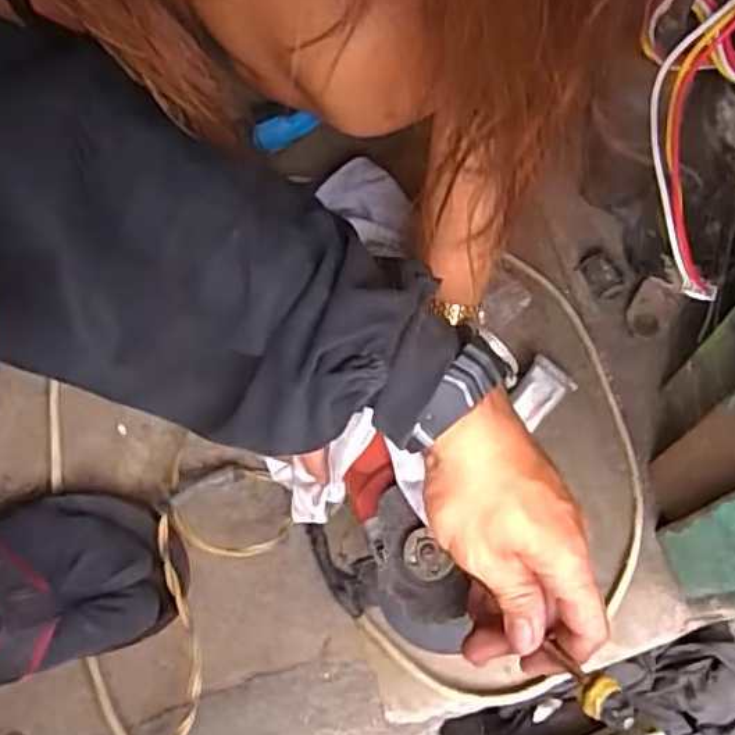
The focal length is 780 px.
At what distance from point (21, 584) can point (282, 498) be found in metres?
0.167

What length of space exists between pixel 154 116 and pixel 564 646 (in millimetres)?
308

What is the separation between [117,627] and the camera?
532mm

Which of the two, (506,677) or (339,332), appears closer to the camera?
(339,332)

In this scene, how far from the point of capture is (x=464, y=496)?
0.377 m

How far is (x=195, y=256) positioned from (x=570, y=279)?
34.3 centimetres

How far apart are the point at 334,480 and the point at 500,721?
22.6 centimetres

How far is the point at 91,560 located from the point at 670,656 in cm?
41.5

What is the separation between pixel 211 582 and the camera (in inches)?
22.53

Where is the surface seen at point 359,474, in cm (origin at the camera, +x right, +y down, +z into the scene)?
(-0.2, 6.9, 52.5)

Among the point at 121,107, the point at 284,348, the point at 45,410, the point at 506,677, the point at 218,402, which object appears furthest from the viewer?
the point at 45,410

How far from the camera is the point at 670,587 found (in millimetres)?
535

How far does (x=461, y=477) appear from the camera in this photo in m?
0.376

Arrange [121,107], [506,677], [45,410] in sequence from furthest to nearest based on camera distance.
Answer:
[45,410] → [506,677] → [121,107]

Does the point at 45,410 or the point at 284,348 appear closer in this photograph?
the point at 284,348

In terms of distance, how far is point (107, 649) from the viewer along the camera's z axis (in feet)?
1.813

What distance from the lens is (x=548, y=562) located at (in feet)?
1.236

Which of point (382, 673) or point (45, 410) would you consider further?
point (45, 410)

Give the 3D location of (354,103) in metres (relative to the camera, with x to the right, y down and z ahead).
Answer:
(-0.005, -0.136, 0.392)

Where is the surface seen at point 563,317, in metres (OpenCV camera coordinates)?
(0.158, -0.040, 0.601)

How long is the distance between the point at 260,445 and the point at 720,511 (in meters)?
0.246

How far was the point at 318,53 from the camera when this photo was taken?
36.2 centimetres

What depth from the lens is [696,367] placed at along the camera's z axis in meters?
0.478
